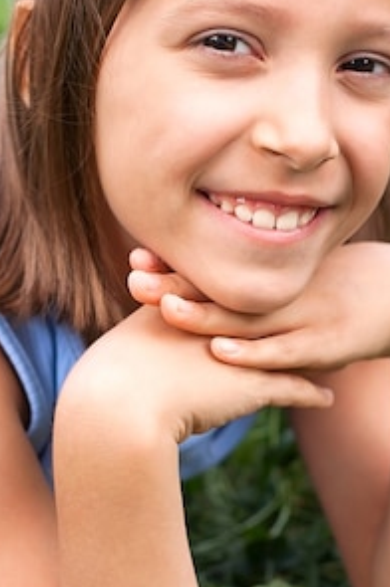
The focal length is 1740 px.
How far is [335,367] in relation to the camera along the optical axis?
2.00 metres

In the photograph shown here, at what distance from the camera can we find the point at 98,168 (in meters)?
2.00

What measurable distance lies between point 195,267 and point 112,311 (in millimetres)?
255

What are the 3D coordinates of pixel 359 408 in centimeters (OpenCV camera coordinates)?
(22, 15, 233)

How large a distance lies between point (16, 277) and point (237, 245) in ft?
1.14

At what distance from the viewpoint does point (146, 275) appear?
1900 mm

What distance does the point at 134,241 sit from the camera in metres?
2.09

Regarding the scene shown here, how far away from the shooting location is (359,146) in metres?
1.85

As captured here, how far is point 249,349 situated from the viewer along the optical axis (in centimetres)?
191

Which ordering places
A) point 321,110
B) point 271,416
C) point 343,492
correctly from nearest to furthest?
point 321,110, point 343,492, point 271,416

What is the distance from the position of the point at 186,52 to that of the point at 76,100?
8.4 inches

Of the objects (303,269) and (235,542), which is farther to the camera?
(235,542)

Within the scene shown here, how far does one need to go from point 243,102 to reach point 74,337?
46cm

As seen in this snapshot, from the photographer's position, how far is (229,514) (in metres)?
2.63

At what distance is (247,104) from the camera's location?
1.79 meters

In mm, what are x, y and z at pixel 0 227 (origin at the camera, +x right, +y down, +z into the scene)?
(-234, -79, 2105)

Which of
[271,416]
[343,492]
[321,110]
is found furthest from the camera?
[271,416]

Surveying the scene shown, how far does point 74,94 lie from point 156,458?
17.9 inches

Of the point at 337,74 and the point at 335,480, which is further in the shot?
the point at 335,480

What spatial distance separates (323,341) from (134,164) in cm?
30

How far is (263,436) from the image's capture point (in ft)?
9.03

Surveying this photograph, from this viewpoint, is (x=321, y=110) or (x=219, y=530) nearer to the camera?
(x=321, y=110)

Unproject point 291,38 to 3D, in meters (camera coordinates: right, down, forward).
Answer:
(0.10, -0.26, 1.79)
